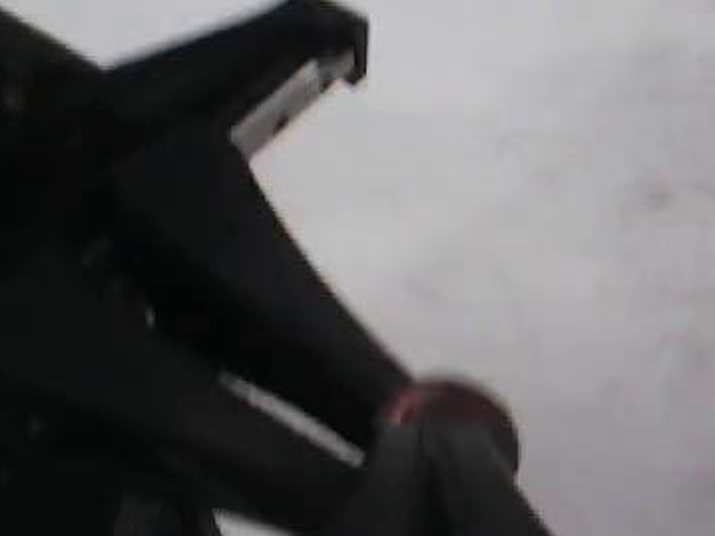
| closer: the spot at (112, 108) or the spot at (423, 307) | The spot at (112, 108). |
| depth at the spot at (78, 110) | 17 centimeters. |
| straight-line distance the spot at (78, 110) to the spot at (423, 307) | 26 centimeters. |
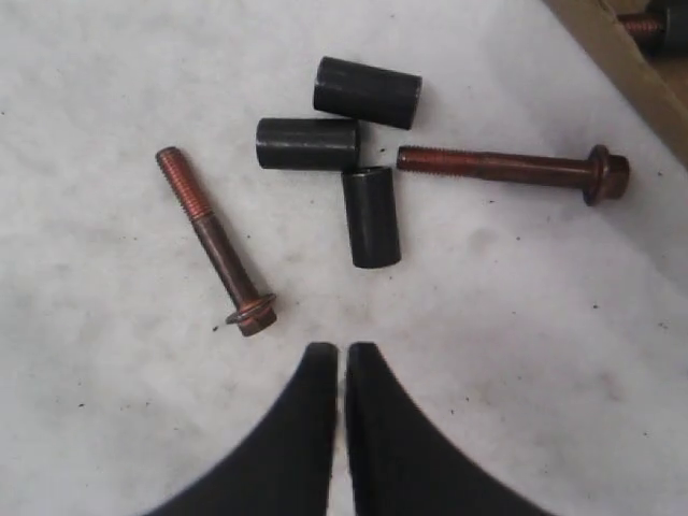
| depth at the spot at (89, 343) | 22 centimeters. |
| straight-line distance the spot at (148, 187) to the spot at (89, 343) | 7 centimeters. |
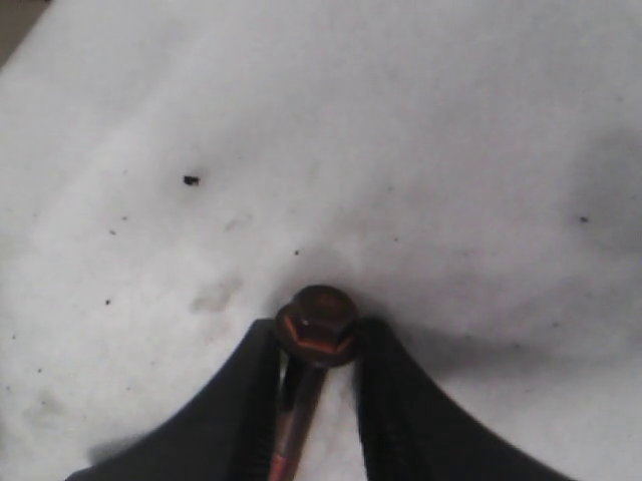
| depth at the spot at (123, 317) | 13 centimeters. |
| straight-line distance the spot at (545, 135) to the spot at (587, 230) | 2 centimeters. |
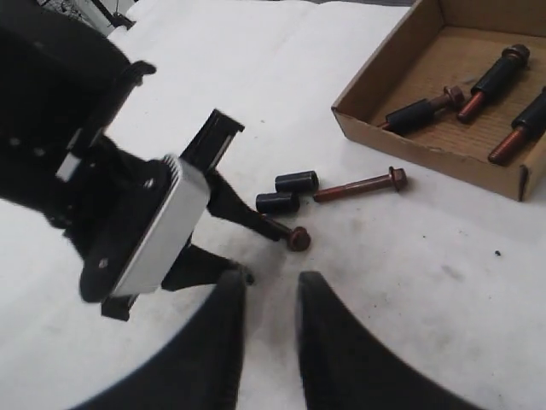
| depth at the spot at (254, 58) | 51 centimeters. |
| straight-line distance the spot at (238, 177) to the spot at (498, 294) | 24 centimeters. |
